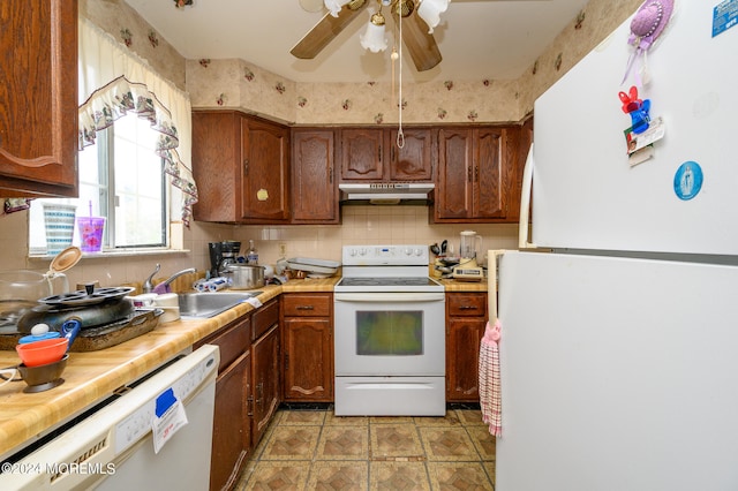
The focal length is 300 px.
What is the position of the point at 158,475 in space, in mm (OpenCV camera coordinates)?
(-508, 555, 726)

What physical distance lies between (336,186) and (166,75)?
4.12ft

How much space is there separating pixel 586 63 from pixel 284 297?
1.90m

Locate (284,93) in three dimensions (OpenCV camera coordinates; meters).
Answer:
(-0.64, -1.14, 2.27)

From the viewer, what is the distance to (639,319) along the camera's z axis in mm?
538

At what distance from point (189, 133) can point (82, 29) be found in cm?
73

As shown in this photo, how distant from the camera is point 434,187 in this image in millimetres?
2350

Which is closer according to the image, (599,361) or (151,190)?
(599,361)

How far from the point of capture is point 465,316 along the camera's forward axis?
2035 millimetres

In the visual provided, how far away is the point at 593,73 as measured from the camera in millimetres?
687

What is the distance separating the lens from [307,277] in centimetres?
242

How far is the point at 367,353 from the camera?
2.01 m

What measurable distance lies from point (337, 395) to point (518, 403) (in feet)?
4.42

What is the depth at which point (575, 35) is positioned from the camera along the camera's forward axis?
64.5 inches

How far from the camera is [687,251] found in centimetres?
48

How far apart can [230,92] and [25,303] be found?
162cm

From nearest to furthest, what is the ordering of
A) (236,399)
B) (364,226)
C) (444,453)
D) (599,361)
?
(599,361)
(236,399)
(444,453)
(364,226)

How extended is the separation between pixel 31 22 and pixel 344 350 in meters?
1.91

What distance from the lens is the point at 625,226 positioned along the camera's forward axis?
1.98 ft

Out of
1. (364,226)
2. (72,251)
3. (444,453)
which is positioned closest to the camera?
(72,251)

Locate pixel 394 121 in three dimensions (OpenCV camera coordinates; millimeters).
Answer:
(202, -965, 2342)

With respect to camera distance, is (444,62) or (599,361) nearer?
(599,361)

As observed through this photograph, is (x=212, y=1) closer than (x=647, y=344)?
No
